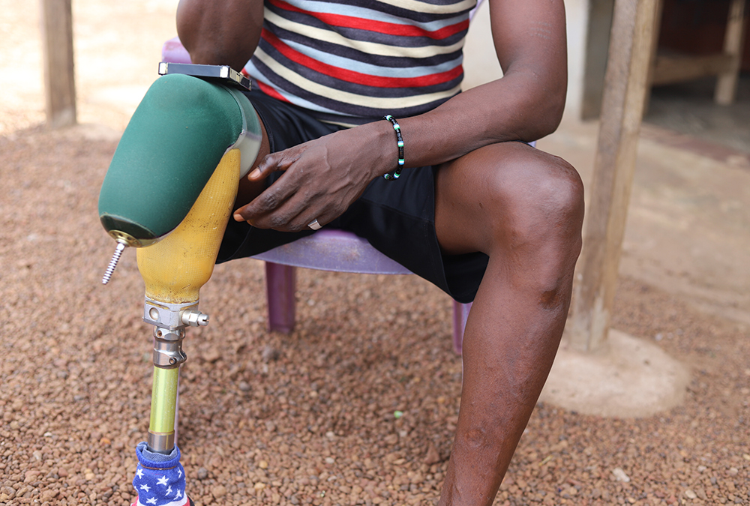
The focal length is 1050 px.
Which is the far one, the metal clamp on socket located at (173, 315) or the surface at (77, 350)? Use a full sentence.
As for the metal clamp on socket located at (173, 315) and the surface at (77, 350), the farther away is the surface at (77, 350).
Kindly provide the distance between the beaded bracelet located at (400, 149) and the purple plastic chair located at (319, 257). Use a full sentence.
The beaded bracelet located at (400, 149) and the purple plastic chair located at (319, 257) sit about 0.22 m from each other.
Let me know the depth of the beaded bracelet. Use a full sentence.
From the look of it, the beaded bracelet is 1.22 m from the camera.
Looking at this photo, what's the depth of the black shorts? Use a full sentence.
The estimated depth of the black shorts from the camera is 1.33 m.
What's the range from the camera to the green metal tube? Use a full sentence.
From the lens, the green metal tube is about 1.18 m away.
I want to know how far the purple plastic chair is from the camera. Use a full sentence.
In camera coordinates, the purple plastic chair has a depth of 1.37 m.
The surface at (649, 417) or the surface at (409, 30), which one's closer? Use a full sentence.
Of the surface at (649, 417) and the surface at (409, 30), the one nearer the lens is the surface at (409, 30).
